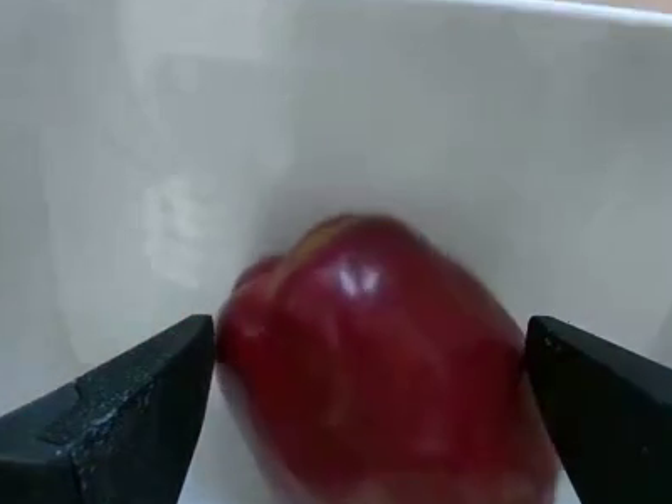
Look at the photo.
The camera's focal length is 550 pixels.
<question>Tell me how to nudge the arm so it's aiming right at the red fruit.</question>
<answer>1mm right / 4mm down</answer>
